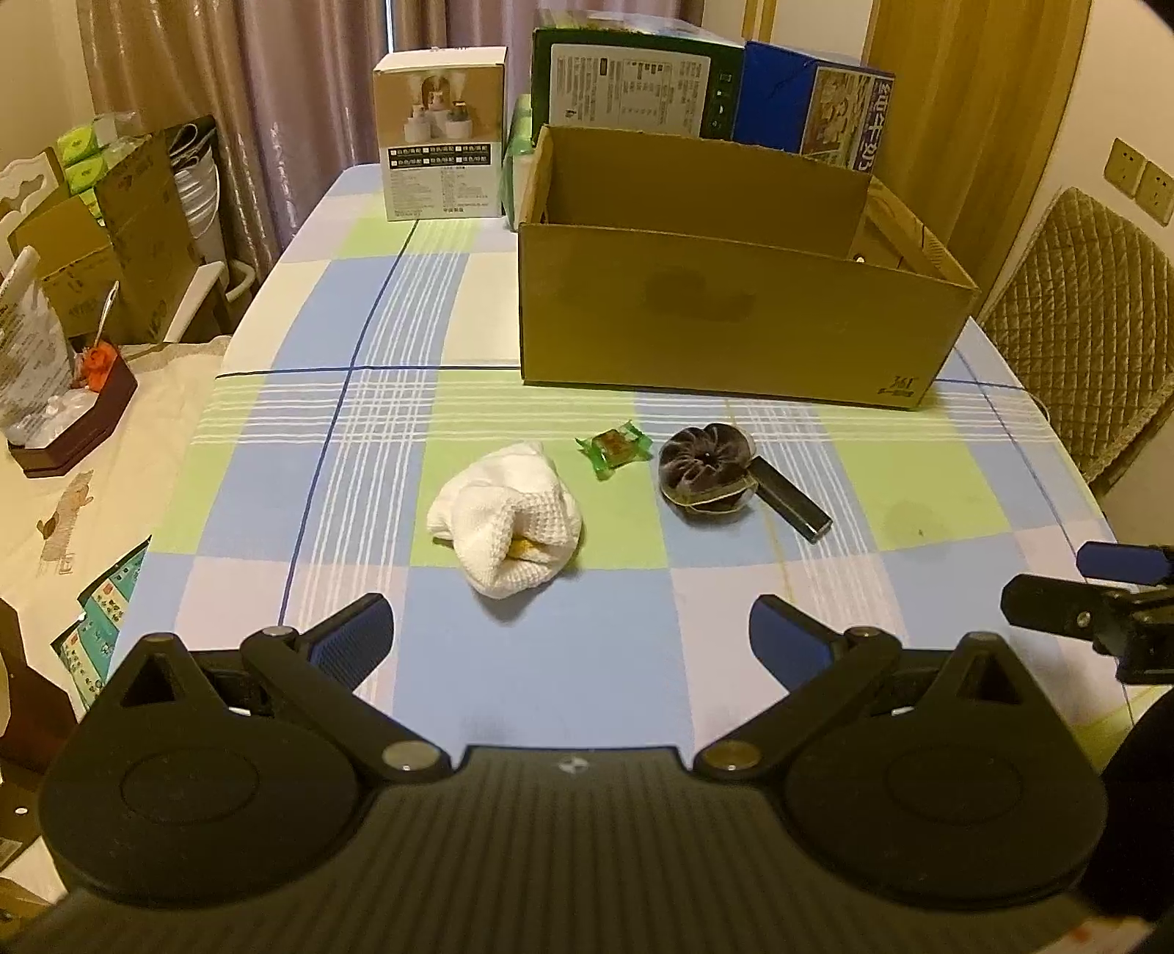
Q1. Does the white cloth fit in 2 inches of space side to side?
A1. no

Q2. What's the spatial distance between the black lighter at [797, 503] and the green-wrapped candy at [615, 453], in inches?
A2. 4.8 inches

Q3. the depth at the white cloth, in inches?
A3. 10.3 inches

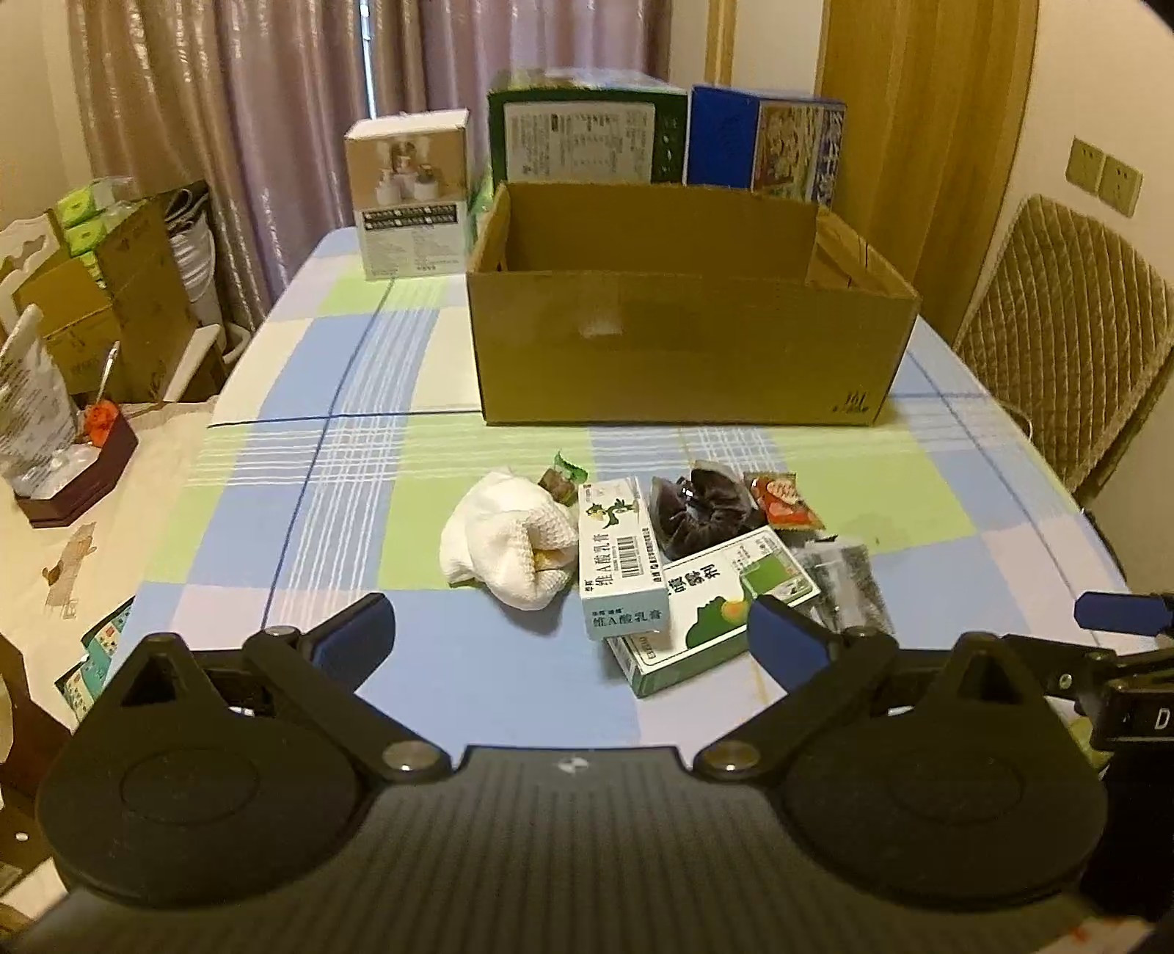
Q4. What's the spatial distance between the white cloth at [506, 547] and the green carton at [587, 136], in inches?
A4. 17.0 inches

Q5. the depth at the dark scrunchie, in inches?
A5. 13.1 inches

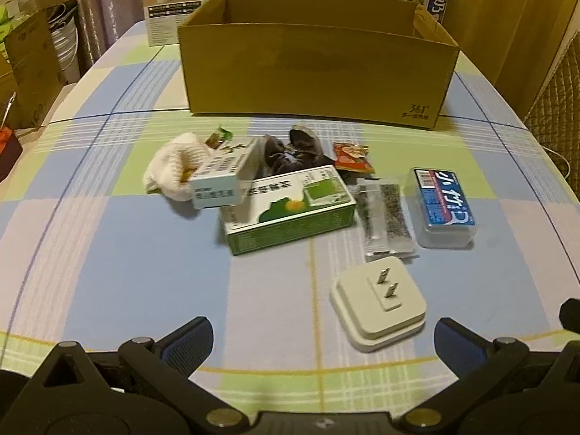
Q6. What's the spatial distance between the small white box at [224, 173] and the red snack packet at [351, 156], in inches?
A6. 6.1 inches

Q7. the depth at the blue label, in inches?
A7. 12.1 inches

